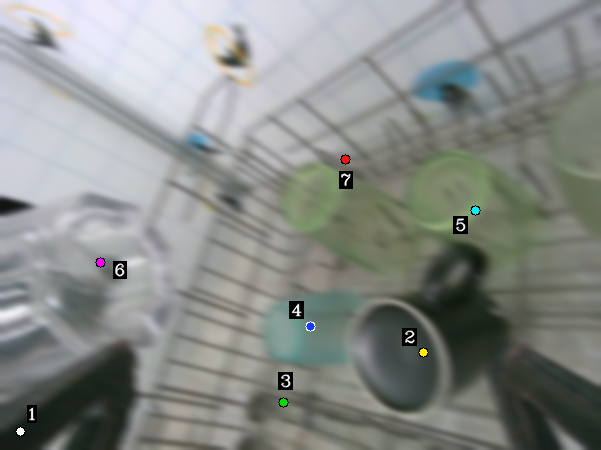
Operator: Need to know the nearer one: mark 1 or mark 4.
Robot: mark 1
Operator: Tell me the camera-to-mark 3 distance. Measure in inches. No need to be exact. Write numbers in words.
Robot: nineteen inches
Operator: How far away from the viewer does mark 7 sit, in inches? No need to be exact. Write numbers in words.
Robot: twenty-five inches
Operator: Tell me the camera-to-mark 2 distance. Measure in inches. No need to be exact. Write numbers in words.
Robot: nine inches
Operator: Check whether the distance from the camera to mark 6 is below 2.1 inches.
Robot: no
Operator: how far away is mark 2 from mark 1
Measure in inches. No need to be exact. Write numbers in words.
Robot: nine inches
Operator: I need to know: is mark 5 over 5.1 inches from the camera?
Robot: yes
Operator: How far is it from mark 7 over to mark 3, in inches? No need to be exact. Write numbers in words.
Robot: sixteen inches
